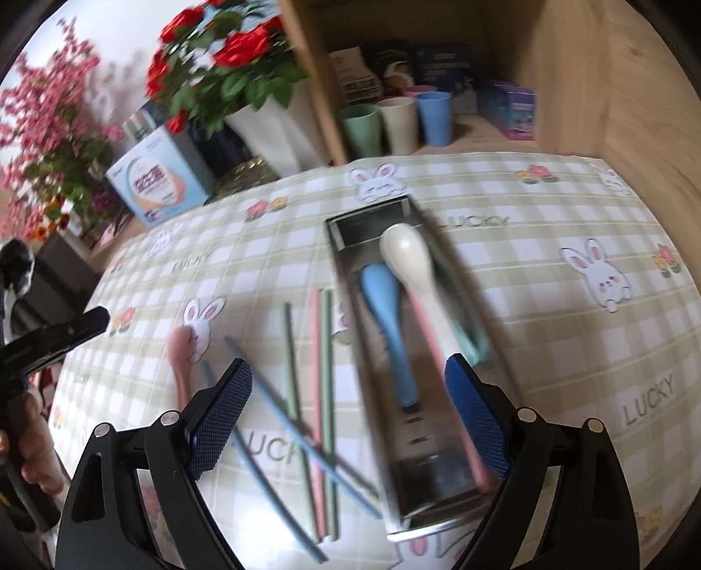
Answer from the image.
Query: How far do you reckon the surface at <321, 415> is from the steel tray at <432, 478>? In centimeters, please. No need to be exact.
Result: 10
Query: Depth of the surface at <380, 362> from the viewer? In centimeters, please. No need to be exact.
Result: 21
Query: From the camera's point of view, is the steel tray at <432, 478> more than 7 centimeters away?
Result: yes
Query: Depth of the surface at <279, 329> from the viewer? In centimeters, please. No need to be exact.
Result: 26
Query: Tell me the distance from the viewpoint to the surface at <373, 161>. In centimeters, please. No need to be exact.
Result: 41
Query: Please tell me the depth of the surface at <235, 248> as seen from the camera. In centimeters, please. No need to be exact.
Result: 37
